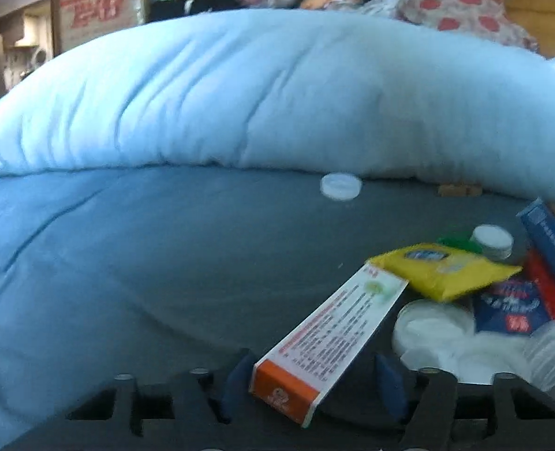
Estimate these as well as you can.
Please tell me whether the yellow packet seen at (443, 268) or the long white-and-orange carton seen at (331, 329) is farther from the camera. yellow packet
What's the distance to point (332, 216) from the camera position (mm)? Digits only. 310
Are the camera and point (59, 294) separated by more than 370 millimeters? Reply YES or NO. NO.
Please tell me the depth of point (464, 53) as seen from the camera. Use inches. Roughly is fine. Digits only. 14
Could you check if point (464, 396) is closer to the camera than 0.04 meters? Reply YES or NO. NO.
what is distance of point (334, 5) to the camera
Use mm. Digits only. 1325
